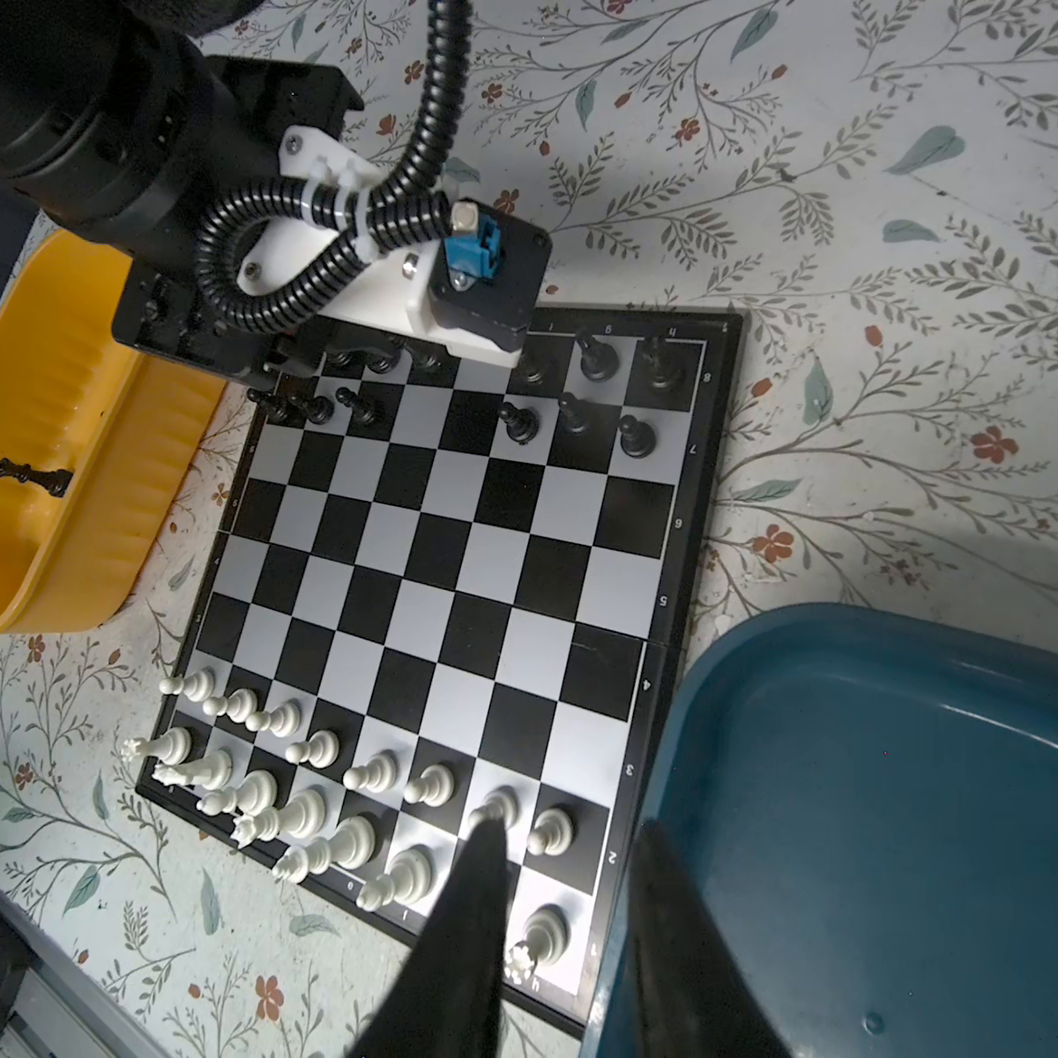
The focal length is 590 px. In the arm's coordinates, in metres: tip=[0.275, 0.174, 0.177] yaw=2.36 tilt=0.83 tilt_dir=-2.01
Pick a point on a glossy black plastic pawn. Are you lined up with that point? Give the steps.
Glossy black plastic pawn: at (596, 350)
Where the gripper would land if lowered straight down: (683, 780)
Offset right in the picture ≈ -0.030 m
Offset up in the picture ≈ 0.166 m
Picture right, in the arm's axes = (cos(yaw), sin(yaw)) = (cos(2.36), sin(2.36)) = (-0.710, 0.704)
Picture up, in the arm's axes = (-sin(yaw), cos(yaw)) = (-0.704, -0.710)
Move = offset right × picture right + offset up × picture up = -0.030 × (-0.710, 0.704) + 0.166 × (-0.704, -0.710) = (-0.096, -0.139) m
Goal = tip + move = (0.275, 0.174) + (-0.096, -0.139) = (0.179, 0.035) m
Distance to move = √((-0.096)² + (-0.139)²) = 0.169 m
Lined up (within 0.02 m)? 0.169 ≥ 0.02, so no
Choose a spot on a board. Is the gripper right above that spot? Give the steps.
Board: at (450, 585)
Where the gripper would land if lowered straight down: (683, 780)
Offset right in the picture ≈ -0.114 m
Offset up in the picture ≈ 0.077 m
Picture right, in the arm's axes = (cos(yaw), sin(yaw)) = (cos(2.36), sin(2.36)) = (-0.710, 0.704)
Picture up, in the arm's axes = (-sin(yaw), cos(yaw)) = (-0.704, -0.710)
Move = offset right × picture right + offset up × picture up = -0.114 × (-0.710, 0.704) + 0.077 × (-0.704, -0.710) = (0.027, -0.135) m
Goal = tip + move = (0.275, 0.174) + (0.027, -0.135) = (0.302, 0.039) m
Distance to move = √(0.027² + (-0.135)²) = 0.138 m
Lined up (within 0.02 m)? 0.138 ≥ 0.02, so no
